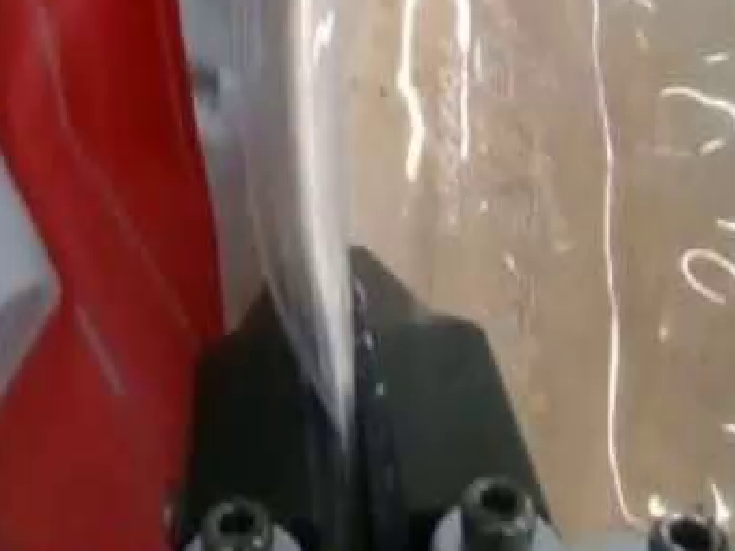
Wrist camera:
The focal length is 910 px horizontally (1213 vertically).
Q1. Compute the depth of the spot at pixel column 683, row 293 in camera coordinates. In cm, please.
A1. 21.3

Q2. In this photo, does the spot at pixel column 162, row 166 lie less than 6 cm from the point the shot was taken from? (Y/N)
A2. N

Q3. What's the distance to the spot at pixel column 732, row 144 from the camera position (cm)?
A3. 21.5

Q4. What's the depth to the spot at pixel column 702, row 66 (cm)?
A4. 21.4

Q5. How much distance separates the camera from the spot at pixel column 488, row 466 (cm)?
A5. 10.6

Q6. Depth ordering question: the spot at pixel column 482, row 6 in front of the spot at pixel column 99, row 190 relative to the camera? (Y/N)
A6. N

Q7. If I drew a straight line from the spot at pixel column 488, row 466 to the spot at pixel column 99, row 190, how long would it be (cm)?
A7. 7.0

